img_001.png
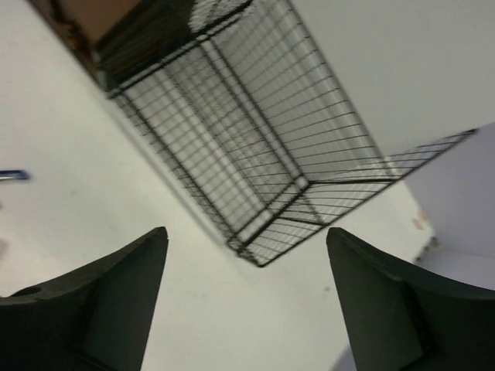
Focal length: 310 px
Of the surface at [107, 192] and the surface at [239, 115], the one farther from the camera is the surface at [239, 115].
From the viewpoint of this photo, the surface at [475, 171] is 45.5 centimetres away.
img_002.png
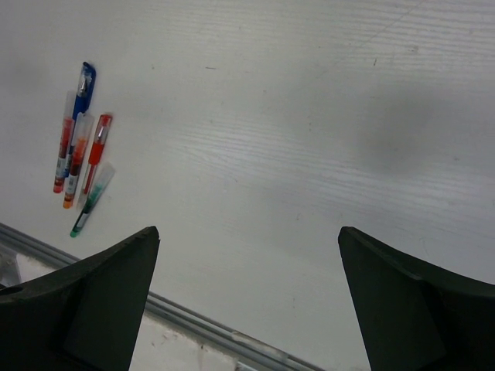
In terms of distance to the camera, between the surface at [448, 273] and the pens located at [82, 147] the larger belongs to the pens located at [82, 147].
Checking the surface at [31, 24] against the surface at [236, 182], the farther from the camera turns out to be the surface at [31, 24].
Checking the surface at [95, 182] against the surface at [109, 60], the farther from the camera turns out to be the surface at [95, 182].
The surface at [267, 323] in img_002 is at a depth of 31.5 centimetres.
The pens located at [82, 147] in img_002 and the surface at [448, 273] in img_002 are 36.2 centimetres apart.
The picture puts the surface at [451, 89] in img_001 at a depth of 27.6 centimetres.
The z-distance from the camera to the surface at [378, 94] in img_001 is 31.5 centimetres.
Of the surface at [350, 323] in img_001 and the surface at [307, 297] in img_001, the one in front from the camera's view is the surface at [350, 323] in img_001.
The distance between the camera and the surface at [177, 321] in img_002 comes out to 37.6 centimetres.
